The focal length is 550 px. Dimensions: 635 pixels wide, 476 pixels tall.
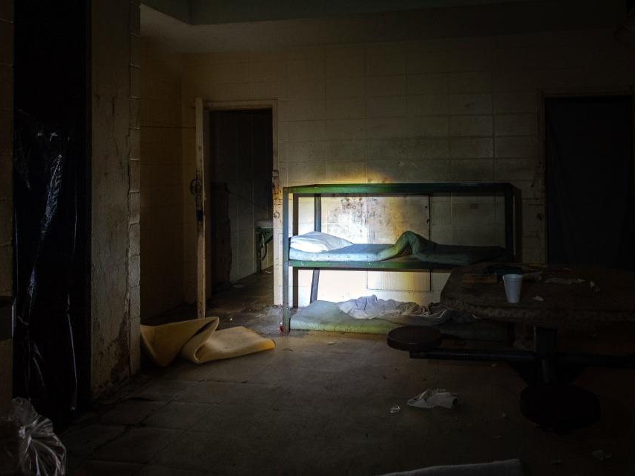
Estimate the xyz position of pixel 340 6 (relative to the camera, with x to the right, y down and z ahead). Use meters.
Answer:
(0.20, -1.93, 4.61)

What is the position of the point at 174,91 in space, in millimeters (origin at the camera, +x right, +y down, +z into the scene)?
(-1515, -1543, 5822)

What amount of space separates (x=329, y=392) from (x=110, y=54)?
7.95 ft

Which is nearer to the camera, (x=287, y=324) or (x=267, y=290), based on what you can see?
(x=287, y=324)

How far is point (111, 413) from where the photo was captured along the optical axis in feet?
10.1

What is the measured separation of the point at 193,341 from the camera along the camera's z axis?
3971 millimetres

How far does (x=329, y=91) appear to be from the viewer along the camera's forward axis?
221 inches

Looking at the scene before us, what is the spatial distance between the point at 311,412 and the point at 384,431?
1.52 ft

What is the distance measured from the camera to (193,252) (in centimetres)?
596

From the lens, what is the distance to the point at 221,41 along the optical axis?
213 inches

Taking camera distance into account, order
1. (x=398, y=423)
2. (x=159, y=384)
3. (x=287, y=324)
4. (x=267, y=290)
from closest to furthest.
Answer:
(x=398, y=423) < (x=159, y=384) < (x=287, y=324) < (x=267, y=290)

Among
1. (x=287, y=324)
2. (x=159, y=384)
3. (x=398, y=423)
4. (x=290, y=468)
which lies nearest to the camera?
(x=290, y=468)

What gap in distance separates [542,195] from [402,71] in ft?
5.92

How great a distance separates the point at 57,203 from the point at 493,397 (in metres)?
2.66

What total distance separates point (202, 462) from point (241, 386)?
0.98m

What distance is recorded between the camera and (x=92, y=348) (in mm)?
3183

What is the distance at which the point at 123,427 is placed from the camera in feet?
9.45

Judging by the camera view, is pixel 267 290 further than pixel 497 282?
Yes

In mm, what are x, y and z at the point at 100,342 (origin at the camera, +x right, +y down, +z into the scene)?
(-1284, 619, 3265)

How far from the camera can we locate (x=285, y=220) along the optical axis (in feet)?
15.8

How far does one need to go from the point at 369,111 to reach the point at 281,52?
43.9 inches

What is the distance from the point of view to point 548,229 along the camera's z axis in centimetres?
540

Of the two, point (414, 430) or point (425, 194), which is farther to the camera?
point (425, 194)
